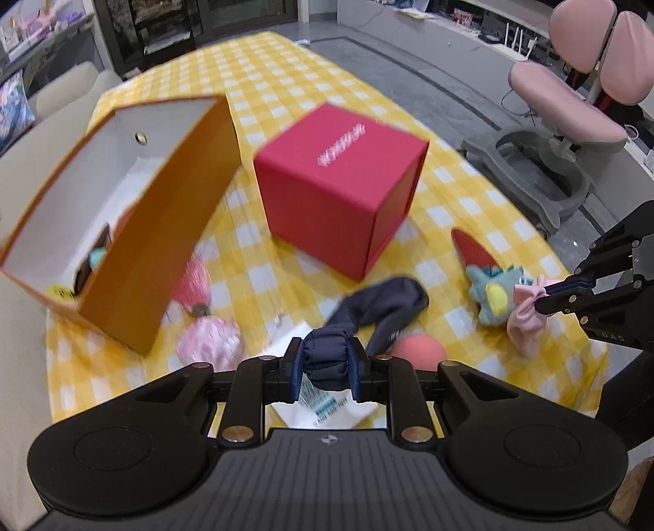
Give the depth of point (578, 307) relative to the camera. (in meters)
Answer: 0.166
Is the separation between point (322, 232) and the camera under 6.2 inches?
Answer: no
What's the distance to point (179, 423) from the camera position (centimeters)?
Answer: 5.7
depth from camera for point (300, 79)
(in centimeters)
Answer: 52.9
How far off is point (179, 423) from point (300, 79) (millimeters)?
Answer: 636
